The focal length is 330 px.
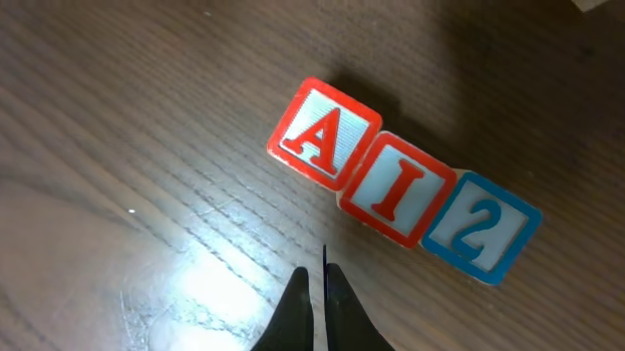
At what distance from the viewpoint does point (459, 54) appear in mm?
132

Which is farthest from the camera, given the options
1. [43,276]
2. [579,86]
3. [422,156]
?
[43,276]

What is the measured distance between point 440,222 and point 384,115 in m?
0.051

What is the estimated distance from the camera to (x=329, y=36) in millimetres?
135

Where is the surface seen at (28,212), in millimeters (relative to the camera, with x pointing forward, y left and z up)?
(150, 133, -17)

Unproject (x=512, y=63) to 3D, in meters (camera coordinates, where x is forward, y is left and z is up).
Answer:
(0.131, -0.081, 0.045)

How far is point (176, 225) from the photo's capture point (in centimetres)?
14.5

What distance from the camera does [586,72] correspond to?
129 mm

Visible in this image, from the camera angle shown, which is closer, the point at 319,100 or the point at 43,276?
the point at 319,100

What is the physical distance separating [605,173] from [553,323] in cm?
6.5

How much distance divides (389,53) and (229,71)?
0.223 ft

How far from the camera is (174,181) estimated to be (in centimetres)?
14.4

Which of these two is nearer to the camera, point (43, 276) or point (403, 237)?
point (403, 237)

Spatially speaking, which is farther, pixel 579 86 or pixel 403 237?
pixel 579 86

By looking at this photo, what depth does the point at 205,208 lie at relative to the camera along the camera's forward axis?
0.144 m

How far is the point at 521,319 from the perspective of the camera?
0.137 meters

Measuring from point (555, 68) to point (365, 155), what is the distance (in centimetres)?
9.1

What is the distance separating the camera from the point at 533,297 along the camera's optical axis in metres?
0.136

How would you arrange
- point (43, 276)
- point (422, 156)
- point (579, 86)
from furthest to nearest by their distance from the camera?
point (43, 276), point (579, 86), point (422, 156)

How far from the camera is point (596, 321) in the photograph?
13.5 cm

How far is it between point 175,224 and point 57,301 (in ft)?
0.231

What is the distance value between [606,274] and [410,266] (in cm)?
7.9

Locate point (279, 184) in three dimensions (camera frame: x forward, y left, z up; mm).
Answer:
(141, 14, -4)
